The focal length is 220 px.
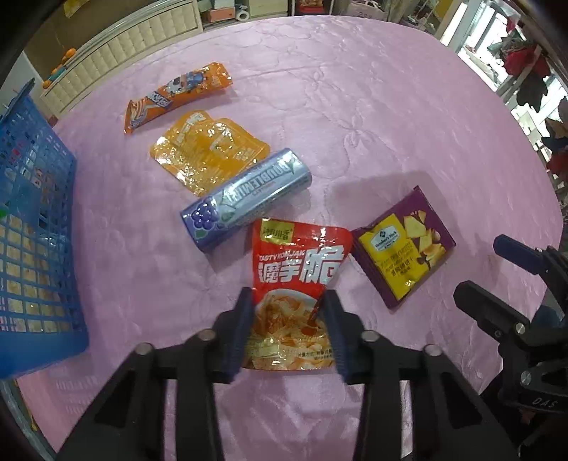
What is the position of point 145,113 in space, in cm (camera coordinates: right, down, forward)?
(-12.0, -10.6, 13.1)

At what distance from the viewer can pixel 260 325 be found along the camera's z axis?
10.6 cm

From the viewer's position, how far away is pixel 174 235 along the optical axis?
126mm

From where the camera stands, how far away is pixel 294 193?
12.4 centimetres

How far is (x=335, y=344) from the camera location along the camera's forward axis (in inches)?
3.14

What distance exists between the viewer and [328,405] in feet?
0.335

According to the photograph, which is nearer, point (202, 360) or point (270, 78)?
point (202, 360)

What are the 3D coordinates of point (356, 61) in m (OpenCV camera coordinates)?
(0.079, -0.205, 0.179)

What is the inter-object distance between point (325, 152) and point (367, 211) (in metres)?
0.051

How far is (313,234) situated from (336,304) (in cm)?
3.8

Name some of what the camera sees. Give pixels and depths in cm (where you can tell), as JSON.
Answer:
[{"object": "orange bar wrapper", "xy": [178, 96], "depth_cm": 13.5}, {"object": "blue grape gum pack", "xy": [249, 198], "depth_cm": 11.4}, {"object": "red konjac packet", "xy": [298, 262], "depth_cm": 11.1}, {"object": "clear orange pouch", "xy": [206, 148]}, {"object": "blue plastic basket", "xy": [31, 230]}]

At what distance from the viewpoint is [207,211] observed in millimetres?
111

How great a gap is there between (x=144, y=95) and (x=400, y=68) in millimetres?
307

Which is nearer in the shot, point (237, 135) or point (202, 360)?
point (202, 360)

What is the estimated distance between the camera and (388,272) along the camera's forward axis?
11.8 centimetres

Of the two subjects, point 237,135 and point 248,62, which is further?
point 248,62

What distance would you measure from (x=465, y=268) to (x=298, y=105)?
18.7cm

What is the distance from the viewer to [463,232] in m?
0.132
